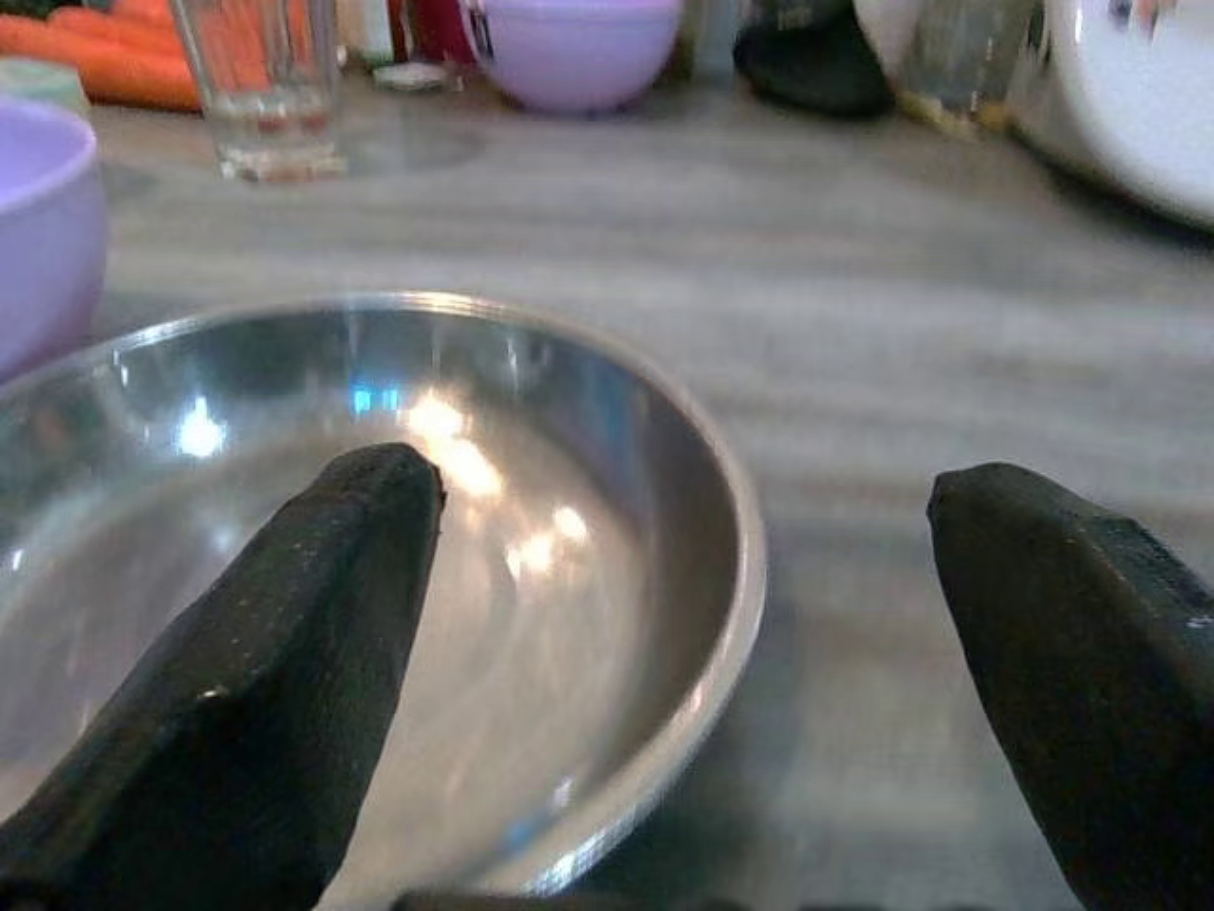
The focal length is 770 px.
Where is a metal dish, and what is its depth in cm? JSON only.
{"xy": [596, 602], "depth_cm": 14.5}
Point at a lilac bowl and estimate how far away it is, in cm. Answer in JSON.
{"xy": [558, 55], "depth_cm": 43.6}
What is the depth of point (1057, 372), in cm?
23.6
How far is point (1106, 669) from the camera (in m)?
0.068
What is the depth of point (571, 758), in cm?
11.8
